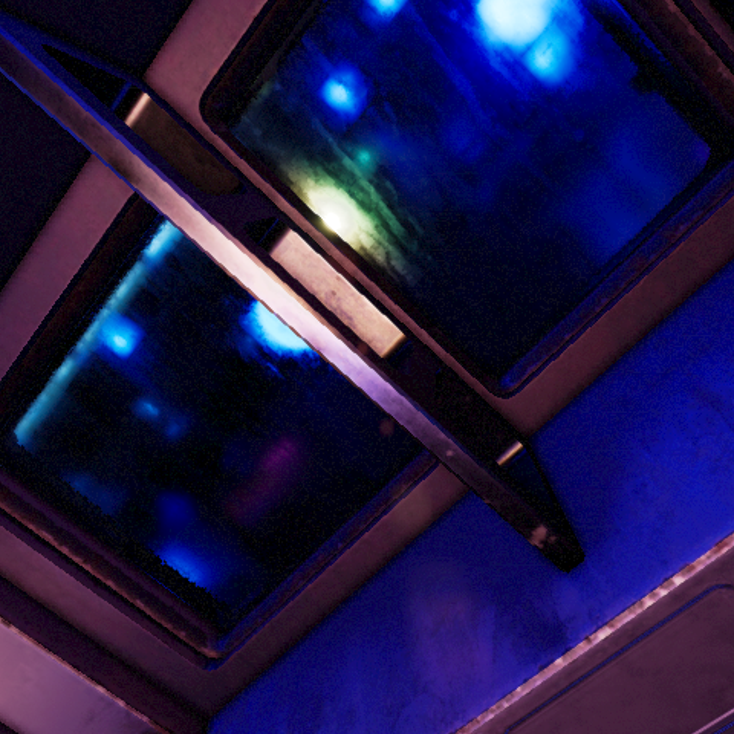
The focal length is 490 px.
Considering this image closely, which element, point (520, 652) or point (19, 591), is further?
point (19, 591)

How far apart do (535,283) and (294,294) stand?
834 mm

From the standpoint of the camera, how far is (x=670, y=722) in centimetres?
99

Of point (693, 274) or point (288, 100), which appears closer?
point (693, 274)

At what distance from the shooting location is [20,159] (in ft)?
3.82

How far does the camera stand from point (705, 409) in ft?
3.48

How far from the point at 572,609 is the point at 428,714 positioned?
431mm

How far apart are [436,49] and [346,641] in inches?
67.5

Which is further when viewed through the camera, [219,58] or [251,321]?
[251,321]

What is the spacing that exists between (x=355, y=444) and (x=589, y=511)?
0.77 meters

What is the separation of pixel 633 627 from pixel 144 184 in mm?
1257

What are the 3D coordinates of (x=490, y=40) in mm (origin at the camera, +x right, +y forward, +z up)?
(326, 1319, 861)

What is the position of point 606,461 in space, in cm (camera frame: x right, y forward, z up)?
(58, 117, -23)

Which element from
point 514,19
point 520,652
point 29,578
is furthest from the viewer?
point 29,578

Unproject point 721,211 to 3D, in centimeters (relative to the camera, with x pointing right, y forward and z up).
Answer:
(88, 122, 38)

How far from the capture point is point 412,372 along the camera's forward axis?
111 centimetres

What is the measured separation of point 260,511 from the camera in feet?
5.70

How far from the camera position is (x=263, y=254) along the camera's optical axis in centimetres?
98

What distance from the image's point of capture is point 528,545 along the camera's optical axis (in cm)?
119

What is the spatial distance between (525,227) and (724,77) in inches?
22.1

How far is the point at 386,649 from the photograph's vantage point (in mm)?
1336

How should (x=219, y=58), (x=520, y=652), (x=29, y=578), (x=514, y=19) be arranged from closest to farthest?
(x=520, y=652)
(x=219, y=58)
(x=514, y=19)
(x=29, y=578)

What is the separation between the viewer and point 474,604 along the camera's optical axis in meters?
1.21
